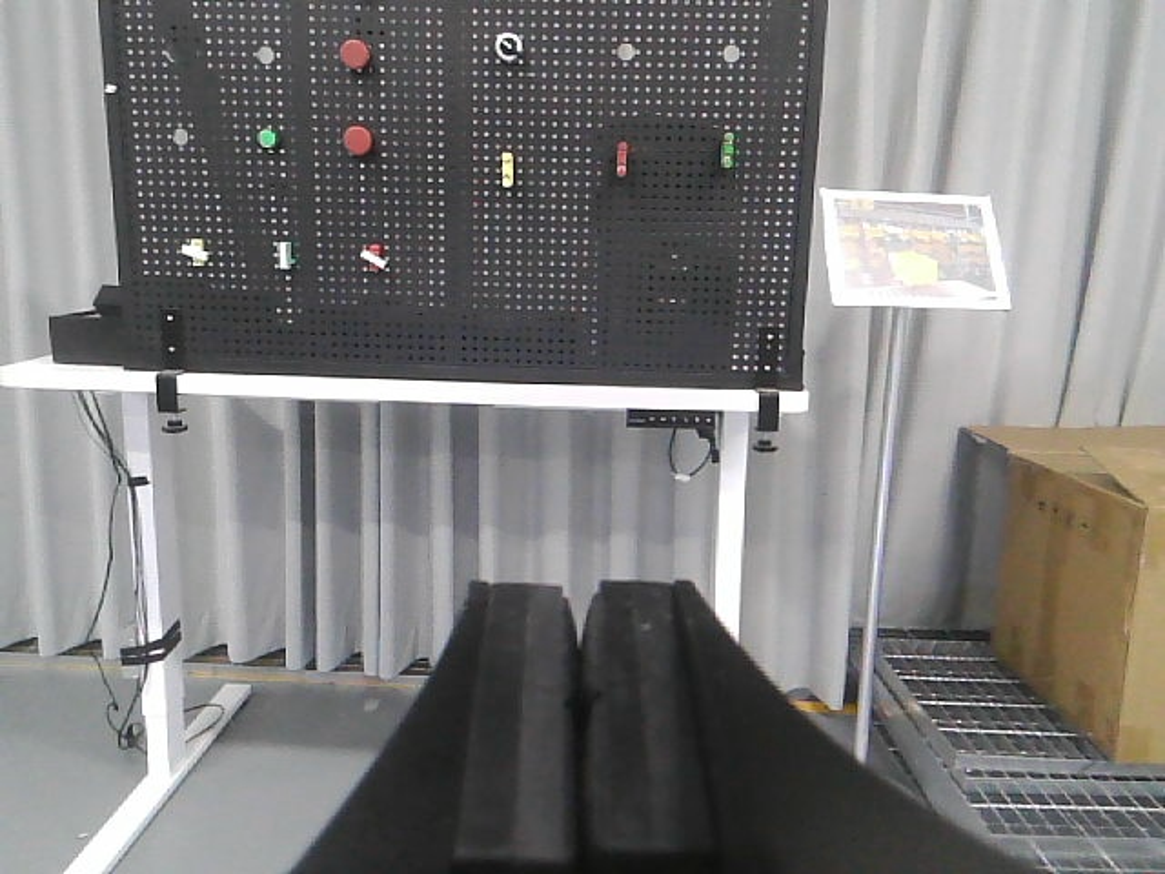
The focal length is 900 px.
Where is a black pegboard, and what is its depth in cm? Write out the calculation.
Pixel: (455, 274)
Opposite edges: (112, 177), (812, 196)
Apparent size = sqrt((812 - 112)**2 + (196 - 177)**2) = 700 px
Real size ~ 99.4 cm
Depth = focal length * real size / apparent size = 900 * 99.4 / 700 = 127.8 cm
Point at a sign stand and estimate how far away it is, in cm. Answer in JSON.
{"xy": [909, 250], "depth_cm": 150.1}
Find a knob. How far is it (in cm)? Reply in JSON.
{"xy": [510, 46], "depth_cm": 123.4}
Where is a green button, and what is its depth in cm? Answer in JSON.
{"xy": [268, 139], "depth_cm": 126.6}
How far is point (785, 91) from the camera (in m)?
1.245
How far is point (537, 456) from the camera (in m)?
2.071
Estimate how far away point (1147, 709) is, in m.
1.509
